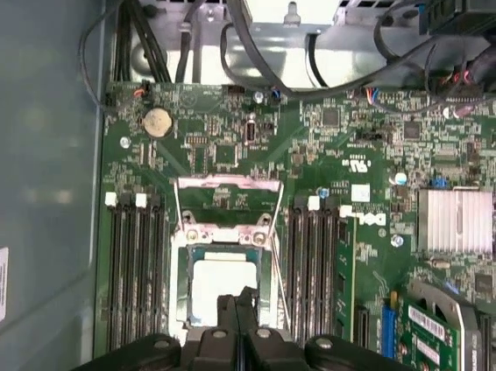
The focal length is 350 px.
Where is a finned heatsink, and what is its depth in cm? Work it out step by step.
Position in the image: (454, 221)
Edges: (455, 251), (457, 191)
Span in pixels = √((457 - 455)² + (251 - 191)²) = 60 px
Real span ≈ 4.1 cm
Depth = focal length · real span / span in pixels = 350 · 4.1 / 60 = 23.9 cm
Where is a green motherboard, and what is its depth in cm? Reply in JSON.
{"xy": [356, 144], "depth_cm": 24.7}
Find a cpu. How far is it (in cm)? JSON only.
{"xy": [217, 277], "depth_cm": 23.7}
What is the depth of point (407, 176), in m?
0.24
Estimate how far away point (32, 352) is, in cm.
17.0
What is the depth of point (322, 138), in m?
0.25
